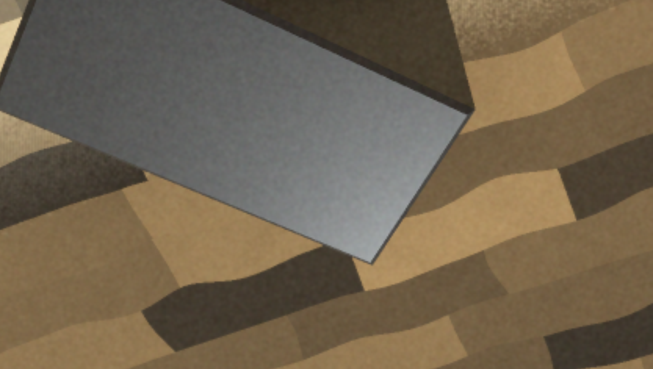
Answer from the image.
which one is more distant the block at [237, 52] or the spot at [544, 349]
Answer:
The spot at [544, 349].
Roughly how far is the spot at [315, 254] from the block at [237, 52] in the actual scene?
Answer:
Approximately 12 cm.
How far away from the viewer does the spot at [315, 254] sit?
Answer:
Approximately 33 cm.
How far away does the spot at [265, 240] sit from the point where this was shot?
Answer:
Approximately 33 cm.
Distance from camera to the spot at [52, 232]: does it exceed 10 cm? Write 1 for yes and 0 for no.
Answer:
1
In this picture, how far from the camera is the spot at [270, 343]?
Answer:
Approximately 35 cm.
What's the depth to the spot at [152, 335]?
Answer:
Approximately 35 cm.
